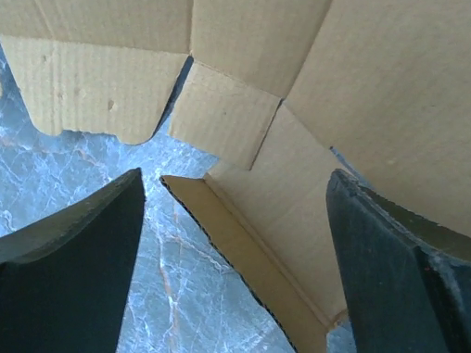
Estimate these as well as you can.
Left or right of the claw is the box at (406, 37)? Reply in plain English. In the photo, the box at (406, 37) is found to the right of the gripper.
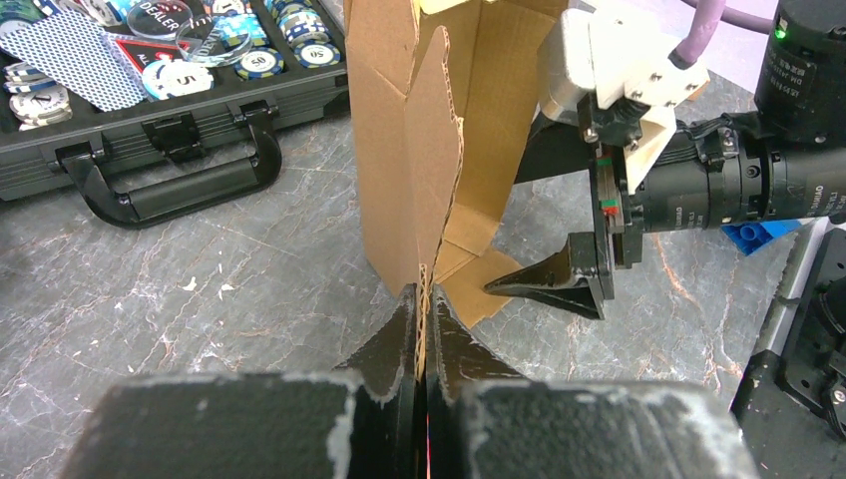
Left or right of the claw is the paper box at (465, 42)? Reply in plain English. In the photo, the paper box at (465, 42) is found to the right of the gripper.
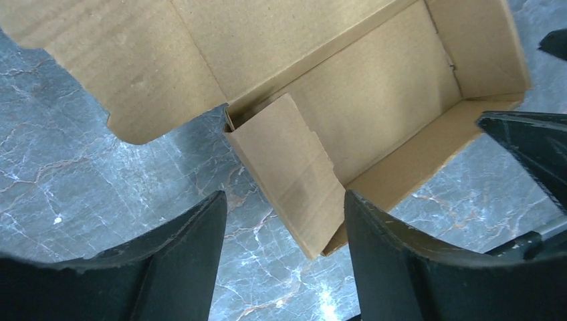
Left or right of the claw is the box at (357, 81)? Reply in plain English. In the photo, the box at (357, 81) is found to the right of the gripper.
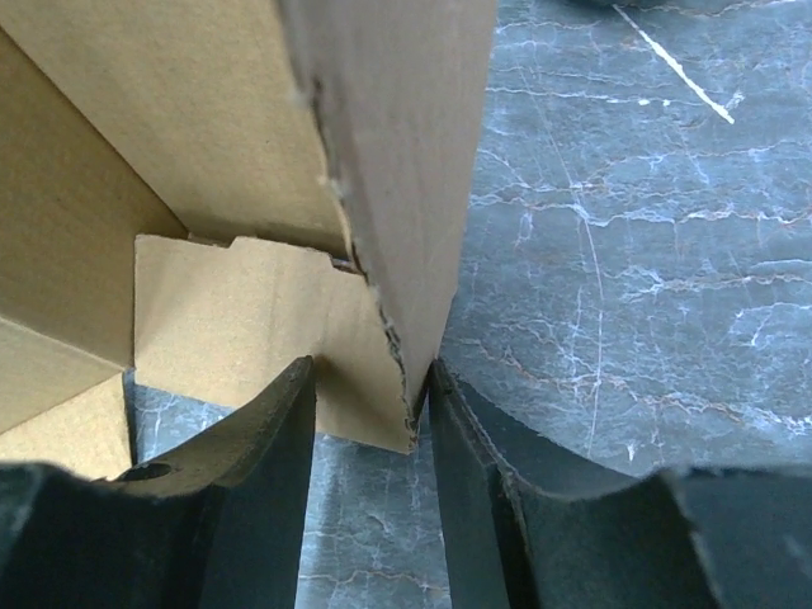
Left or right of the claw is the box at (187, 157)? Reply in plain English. In the photo, the box at (187, 157) is found to the left of the gripper.
